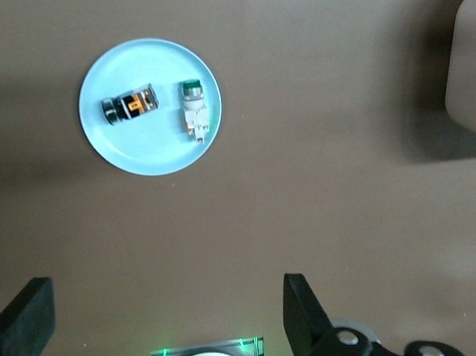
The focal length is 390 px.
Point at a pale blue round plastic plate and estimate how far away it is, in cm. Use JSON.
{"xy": [151, 144], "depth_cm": 54.4}
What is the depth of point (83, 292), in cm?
61.7
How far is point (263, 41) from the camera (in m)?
0.514
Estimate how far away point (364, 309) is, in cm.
67.4
